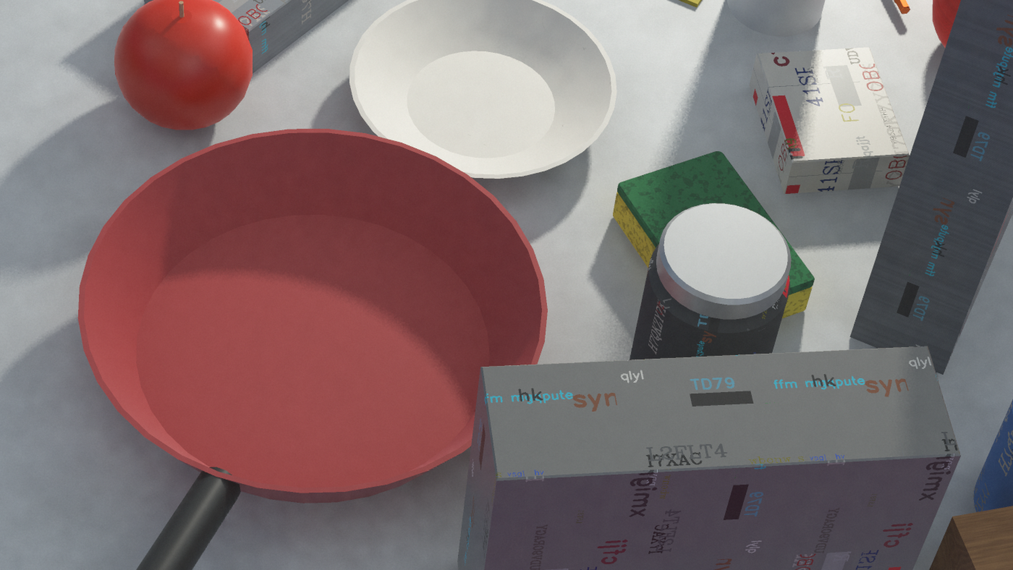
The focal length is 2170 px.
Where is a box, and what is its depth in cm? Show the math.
Pixel: (828, 120)
Edge pixels: (762, 124), (894, 115)
Span in pixels = sqrt((894 - 762)^2 + (124 - 115)^2) = 132 px
True span: about 7.7 cm
Depth = focal length * true span / span in pixels = 2170 * 7.7 / 132 = 126.6 cm
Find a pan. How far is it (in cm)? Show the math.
Pixel: (304, 318)
Edge pixels: (107, 395), (520, 229)
Span in pixels = sqrt((520 - 107)^2 + (395 - 229)^2) = 445 px
True span: about 23.7 cm
Depth = focal length * true span / span in pixels = 2170 * 23.7 / 445 = 115.6 cm
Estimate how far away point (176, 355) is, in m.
1.134
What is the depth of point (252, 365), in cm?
113.4
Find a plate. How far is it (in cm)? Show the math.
Pixel: (484, 83)
Edge pixels: (351, 89), (616, 89)
Span in pixels = 616 - 351 = 265 px
True span: about 15.3 cm
Depth = focal length * true span / span in pixels = 2170 * 15.3 / 265 = 125.3 cm
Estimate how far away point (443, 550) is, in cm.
107.6
